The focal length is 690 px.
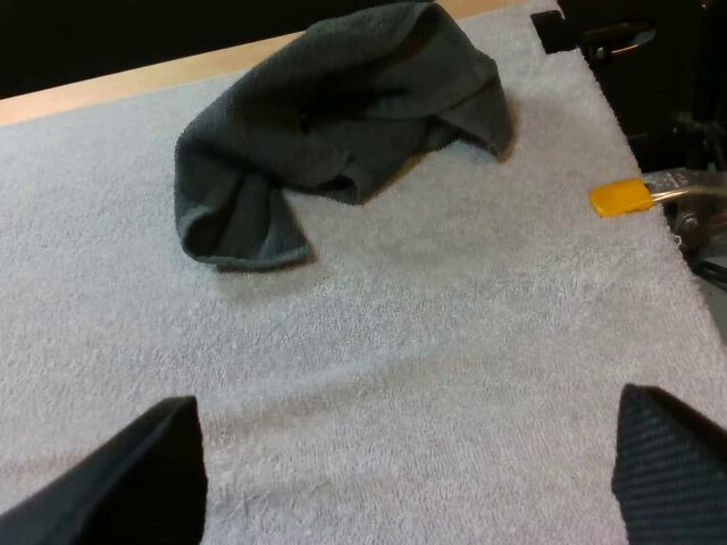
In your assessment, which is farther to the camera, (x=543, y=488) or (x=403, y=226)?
(x=403, y=226)

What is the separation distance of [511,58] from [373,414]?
361 millimetres

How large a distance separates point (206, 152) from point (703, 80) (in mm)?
836

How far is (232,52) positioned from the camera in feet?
2.298

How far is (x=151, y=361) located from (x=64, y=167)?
0.886ft

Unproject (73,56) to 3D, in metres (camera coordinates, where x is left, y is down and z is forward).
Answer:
(0.381, -0.290, 0.891)

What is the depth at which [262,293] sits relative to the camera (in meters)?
0.464

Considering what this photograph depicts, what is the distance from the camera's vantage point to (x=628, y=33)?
61.2 cm

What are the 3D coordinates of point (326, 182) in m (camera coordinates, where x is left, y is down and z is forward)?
(0.034, -0.075, 0.513)

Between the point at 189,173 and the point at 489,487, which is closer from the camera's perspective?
the point at 489,487

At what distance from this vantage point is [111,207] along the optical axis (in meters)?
0.565

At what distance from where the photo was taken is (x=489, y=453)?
35.3 centimetres

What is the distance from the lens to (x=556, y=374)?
377 millimetres

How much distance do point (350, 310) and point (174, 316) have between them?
4.81 inches

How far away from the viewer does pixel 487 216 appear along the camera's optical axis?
0.471 meters

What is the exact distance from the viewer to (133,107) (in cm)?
66.7

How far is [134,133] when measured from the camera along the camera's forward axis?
63.5 cm

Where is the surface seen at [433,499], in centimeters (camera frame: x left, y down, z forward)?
(-3.0, 10.7, 34.3)

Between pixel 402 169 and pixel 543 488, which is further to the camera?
pixel 402 169

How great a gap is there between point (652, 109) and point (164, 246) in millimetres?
873

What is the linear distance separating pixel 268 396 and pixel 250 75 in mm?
218
